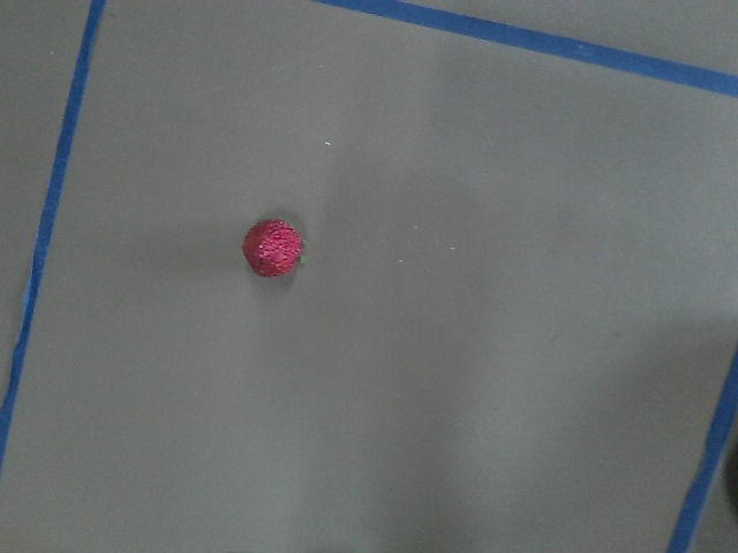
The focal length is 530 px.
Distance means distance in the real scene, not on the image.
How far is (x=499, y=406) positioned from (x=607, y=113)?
0.166 m

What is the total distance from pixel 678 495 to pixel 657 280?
115mm

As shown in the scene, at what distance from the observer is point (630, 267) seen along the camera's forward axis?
28.0 cm

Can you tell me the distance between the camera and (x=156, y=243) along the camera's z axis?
319 mm

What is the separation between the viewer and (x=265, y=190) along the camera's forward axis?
1.008 feet

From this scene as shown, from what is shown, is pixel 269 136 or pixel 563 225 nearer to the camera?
pixel 563 225

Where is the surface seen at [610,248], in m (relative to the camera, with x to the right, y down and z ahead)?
(0.126, -0.014, 0.280)

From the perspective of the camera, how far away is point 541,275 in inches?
11.28

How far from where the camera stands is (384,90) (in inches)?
11.58

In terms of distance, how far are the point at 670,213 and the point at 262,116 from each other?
227 millimetres

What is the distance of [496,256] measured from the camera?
29.0 centimetres

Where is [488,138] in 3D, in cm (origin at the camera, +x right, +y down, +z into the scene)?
(6.3, -7.3, 28.7)

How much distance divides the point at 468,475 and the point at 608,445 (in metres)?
0.076

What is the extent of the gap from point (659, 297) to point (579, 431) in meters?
0.082

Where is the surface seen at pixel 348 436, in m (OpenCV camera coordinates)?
(-0.012, 0.093, 0.307)

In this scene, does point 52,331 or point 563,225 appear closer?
point 563,225

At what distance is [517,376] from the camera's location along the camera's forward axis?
0.956 feet

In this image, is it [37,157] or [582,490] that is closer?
[582,490]

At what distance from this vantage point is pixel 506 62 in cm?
28.4

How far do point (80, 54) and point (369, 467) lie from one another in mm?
300

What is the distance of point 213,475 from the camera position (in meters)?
0.321
